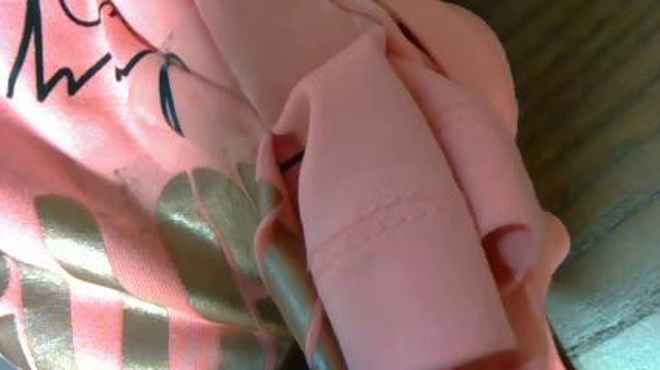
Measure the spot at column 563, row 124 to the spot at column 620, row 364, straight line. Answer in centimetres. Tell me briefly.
About 5.0 centimeters apart.
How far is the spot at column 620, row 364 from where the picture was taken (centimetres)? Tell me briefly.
Estimated at 9.8 centimeters.
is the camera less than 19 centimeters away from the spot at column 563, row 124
yep
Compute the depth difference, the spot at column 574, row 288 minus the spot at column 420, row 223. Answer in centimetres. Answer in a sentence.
Depth difference is 2.7 centimeters.
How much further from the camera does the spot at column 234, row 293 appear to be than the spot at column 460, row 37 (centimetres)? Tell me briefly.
3.4 centimeters.
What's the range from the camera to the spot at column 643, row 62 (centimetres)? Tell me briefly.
8.5 centimeters.
